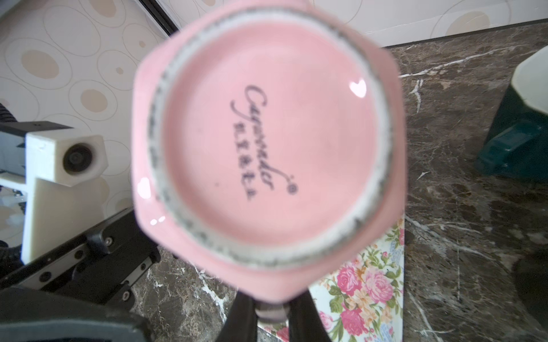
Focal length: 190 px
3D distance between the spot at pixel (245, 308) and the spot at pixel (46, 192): 15.2 centimeters
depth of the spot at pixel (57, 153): 12.1 centimeters
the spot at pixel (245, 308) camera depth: 6.8 centimeters
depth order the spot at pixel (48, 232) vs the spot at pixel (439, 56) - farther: the spot at pixel (439, 56)
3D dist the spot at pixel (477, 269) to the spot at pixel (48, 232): 37.7 centimeters
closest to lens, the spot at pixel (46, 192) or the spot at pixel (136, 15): the spot at pixel (46, 192)
